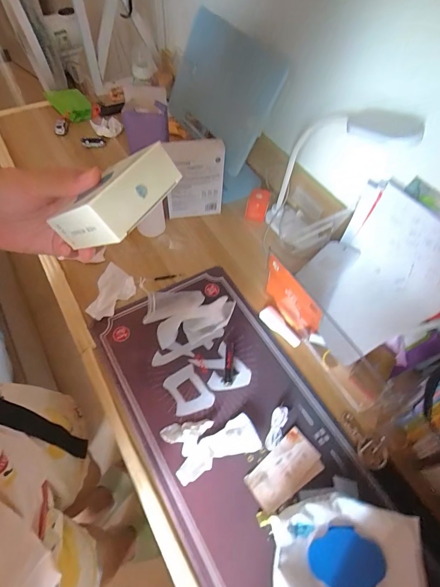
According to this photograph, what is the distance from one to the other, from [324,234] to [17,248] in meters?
0.54

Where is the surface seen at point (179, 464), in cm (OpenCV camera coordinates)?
(-6.2, 26.1, 49.1)

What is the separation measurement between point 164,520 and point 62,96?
1.13 m

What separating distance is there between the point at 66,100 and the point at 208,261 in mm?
728

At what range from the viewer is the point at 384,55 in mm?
540

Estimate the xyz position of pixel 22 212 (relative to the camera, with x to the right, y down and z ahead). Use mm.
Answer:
(-153, -63, 249)

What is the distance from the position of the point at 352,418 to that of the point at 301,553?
214mm

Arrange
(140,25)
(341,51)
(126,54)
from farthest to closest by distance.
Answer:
1. (126,54)
2. (140,25)
3. (341,51)

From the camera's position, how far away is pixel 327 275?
61.9 cm

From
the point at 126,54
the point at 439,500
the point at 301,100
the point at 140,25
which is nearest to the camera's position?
the point at 439,500

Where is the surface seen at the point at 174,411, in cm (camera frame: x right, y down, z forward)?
(-7.6, 19.8, 53.8)

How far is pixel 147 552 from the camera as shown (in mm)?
974

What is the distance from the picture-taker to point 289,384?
0.57m

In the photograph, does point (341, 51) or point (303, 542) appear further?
point (341, 51)

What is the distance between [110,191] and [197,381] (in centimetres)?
43.9

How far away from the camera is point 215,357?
0.59m

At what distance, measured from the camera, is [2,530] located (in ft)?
0.95

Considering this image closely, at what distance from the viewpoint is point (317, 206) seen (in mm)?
746

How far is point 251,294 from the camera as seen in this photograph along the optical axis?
2.193 ft

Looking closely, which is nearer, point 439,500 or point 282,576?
point 282,576

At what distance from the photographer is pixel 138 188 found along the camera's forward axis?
0.19 m

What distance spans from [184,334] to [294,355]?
0.697 ft

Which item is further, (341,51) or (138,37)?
(138,37)
